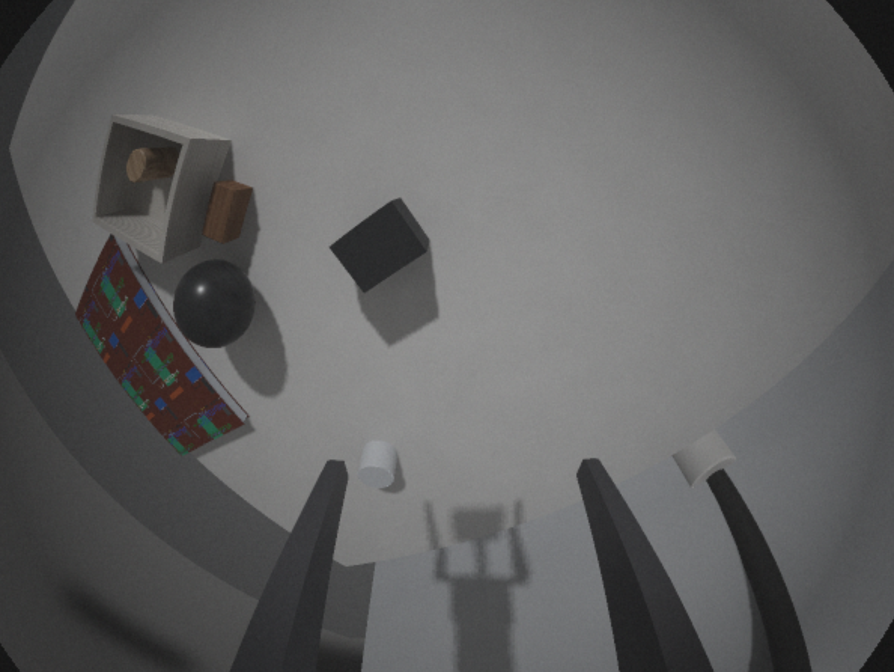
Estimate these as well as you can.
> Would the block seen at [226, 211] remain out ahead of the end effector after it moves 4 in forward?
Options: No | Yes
Yes
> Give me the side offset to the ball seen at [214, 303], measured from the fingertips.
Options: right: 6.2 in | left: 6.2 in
left: 6.2 in
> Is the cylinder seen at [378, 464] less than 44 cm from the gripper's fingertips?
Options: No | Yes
Yes
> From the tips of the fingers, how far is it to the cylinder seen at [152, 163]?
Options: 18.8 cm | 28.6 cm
28.6 cm
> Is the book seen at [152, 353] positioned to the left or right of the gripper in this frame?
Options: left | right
left
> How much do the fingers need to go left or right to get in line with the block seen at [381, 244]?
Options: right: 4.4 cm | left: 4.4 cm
left: 4.4 cm
